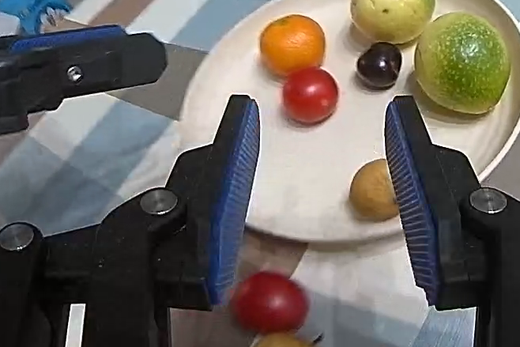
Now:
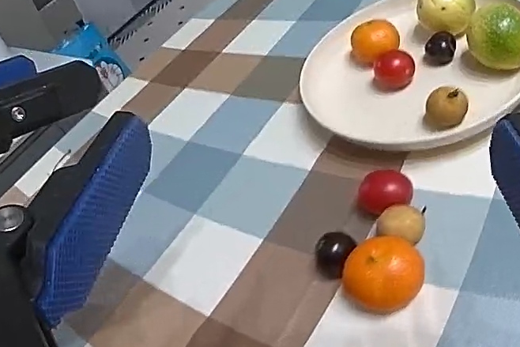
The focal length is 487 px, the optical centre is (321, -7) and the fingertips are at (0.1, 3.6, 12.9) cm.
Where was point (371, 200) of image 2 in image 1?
[249, 314]
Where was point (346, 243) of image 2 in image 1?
out of view
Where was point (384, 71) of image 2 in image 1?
[295, 98]
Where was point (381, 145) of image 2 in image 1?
[276, 232]
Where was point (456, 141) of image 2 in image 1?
[379, 236]
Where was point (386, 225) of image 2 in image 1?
out of view
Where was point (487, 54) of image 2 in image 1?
[443, 94]
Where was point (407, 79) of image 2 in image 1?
[325, 112]
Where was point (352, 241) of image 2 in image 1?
out of view
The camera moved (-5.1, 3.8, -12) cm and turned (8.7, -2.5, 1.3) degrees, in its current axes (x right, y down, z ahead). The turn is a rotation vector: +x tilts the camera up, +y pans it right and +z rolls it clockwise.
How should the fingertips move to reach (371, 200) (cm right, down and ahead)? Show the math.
Match in image 1: (249, 314)
Lens distortion: too large to triangulate
Depth by eye ≈ 26.8 cm
Right of the camera ≈ 2.9 cm
Down from the camera ≈ 12.2 cm
Offset = (right, down, depth) − fingertips = (2.9, 12.2, 26.8) − (0.1, 3.6, 12.9) = (2.8, 8.6, 13.9) cm
Between the fingers? no
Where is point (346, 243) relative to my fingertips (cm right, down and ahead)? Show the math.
Match in image 1: out of view, so can't triangulate
Depth by eye ≈ 24.4 cm
Right of the camera ≈ 1.4 cm
Down from the camera ≈ 13.8 cm
Offset = (right, down, depth) − fingertips = (1.4, 13.8, 24.4) − (0.1, 3.6, 12.9) = (1.3, 10.2, 11.5) cm
Between the fingers? no
